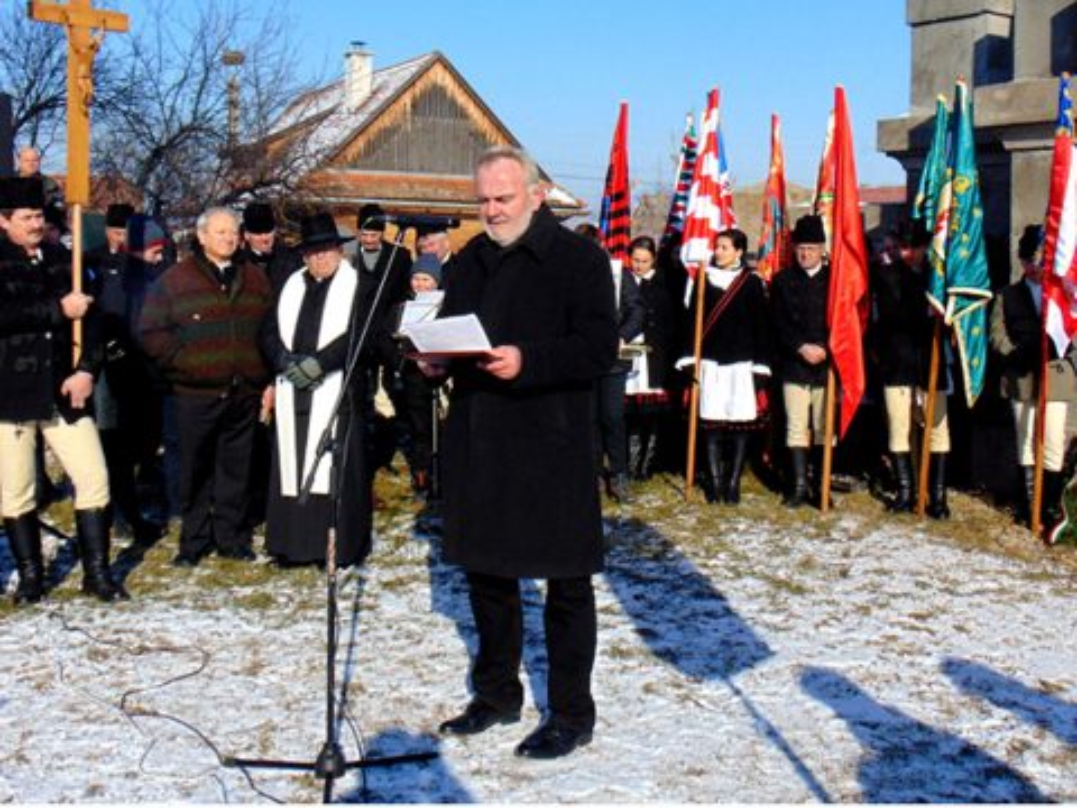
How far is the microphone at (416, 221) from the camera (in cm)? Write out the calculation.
Opposite edges: (366, 221), (460, 223)
True size across the line of sight ≈ 33.6 cm
Size in the image = sqrt((460 - 366)^2 + (223 - 221)^2) = 94 px
Focal length ≈ 1360 px
Depth = focal length * true size / size in the image = 1360 * 33.6 / 94 = 486.1 cm
